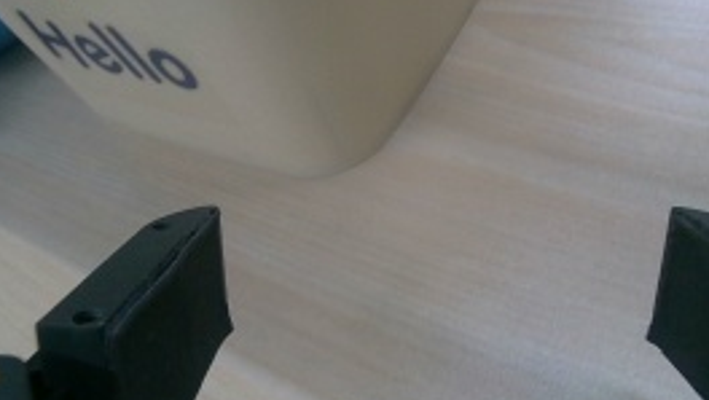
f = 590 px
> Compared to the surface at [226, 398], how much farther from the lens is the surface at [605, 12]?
Around 0.041 m
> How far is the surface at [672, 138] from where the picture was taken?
Around 0.158 m
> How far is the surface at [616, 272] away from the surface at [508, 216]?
Around 0.032 m
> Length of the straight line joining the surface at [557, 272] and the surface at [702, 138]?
Around 0.058 m
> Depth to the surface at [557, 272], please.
Around 0.146 m
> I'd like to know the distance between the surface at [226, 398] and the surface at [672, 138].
Around 0.140 m
